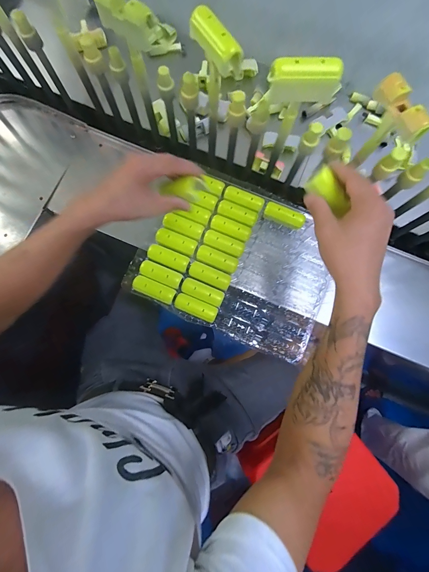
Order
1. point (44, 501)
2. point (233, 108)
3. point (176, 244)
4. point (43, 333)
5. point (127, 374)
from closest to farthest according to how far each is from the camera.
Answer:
point (44, 501), point (233, 108), point (176, 244), point (127, 374), point (43, 333)

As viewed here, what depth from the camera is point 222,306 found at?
0.494 metres

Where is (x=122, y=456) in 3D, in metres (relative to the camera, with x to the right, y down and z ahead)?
(-0.090, 0.167, 0.262)

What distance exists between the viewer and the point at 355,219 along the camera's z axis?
28.2 cm

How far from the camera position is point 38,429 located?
0.250m

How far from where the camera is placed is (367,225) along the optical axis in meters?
0.271

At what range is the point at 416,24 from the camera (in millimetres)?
488

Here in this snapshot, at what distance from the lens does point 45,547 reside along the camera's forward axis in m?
0.175

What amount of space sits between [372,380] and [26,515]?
1320mm

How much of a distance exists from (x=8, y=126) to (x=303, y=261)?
680 mm

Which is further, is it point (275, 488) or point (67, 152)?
point (67, 152)

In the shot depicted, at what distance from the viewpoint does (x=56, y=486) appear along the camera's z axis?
0.212 meters

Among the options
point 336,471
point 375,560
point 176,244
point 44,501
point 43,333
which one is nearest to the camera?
point 44,501

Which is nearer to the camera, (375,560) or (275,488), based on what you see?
(275,488)

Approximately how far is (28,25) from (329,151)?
485 mm

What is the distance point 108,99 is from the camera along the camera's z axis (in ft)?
1.707

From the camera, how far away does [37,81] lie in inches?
21.70

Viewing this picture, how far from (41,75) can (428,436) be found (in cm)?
140.6

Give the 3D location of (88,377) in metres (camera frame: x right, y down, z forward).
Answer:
(-0.281, 0.203, 0.596)

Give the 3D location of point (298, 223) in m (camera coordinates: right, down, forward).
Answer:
(0.156, -0.116, 0.498)

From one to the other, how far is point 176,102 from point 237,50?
1.036ft

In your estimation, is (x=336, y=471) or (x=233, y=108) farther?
(x=233, y=108)

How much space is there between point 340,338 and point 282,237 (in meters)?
0.260
